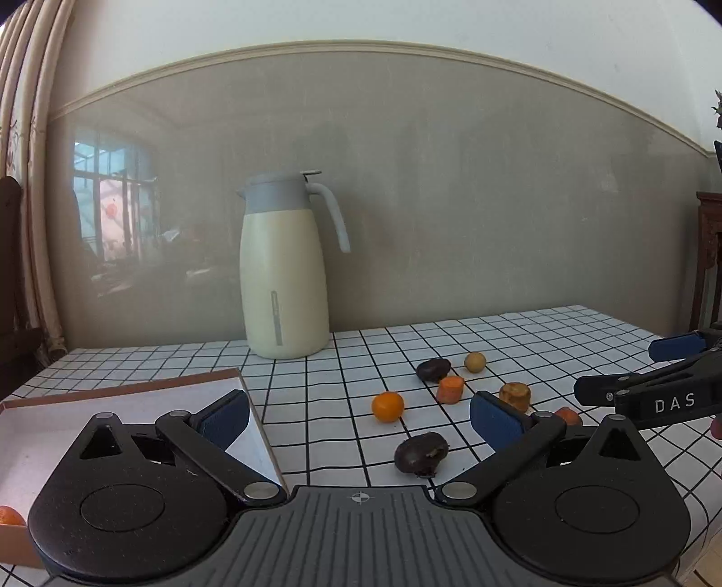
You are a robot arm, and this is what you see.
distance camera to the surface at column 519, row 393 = 31 centimetres.
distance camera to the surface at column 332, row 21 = 50 centimetres.
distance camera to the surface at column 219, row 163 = 54 centimetres.
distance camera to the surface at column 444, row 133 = 58 centimetres.
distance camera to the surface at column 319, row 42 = 50 centimetres.
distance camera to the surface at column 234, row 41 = 48 centimetres.
